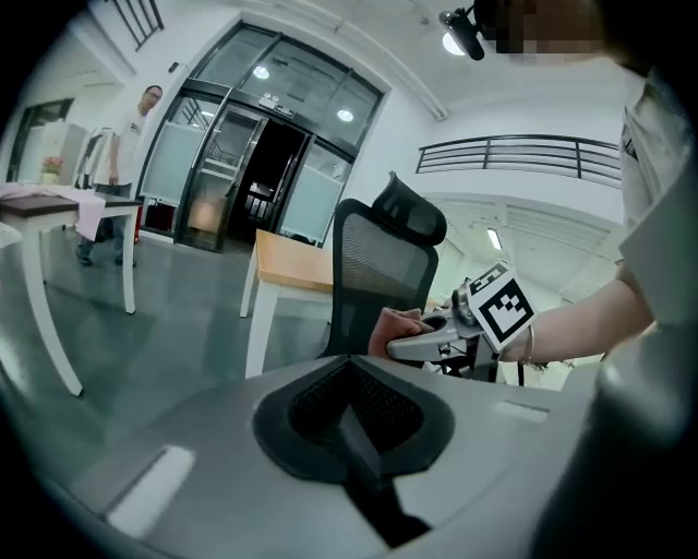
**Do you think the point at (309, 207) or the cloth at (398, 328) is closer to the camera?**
The cloth at (398, 328)

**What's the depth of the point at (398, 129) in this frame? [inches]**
104.8 inches

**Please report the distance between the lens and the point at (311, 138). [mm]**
2309 millimetres

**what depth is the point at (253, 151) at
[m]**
1.994 metres

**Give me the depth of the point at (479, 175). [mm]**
1959 millimetres

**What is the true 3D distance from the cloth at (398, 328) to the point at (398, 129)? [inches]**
161.6 inches

